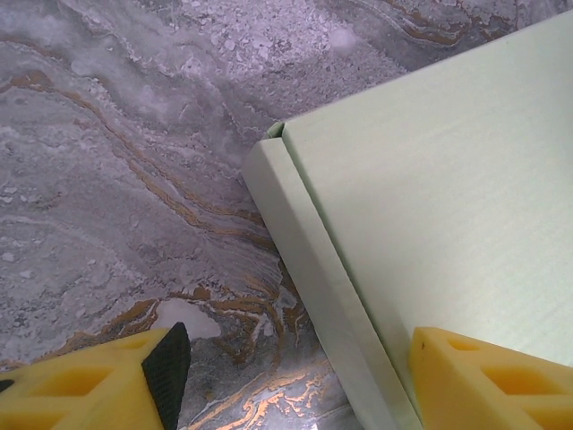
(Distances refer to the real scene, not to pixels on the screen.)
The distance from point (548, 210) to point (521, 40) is 5.8 centimeters.
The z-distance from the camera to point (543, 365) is 6.8 centimeters.
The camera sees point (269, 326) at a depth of 12.3 centimeters.
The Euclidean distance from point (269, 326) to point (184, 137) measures 7.2 centimeters.
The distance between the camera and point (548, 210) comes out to 11.1 centimeters.
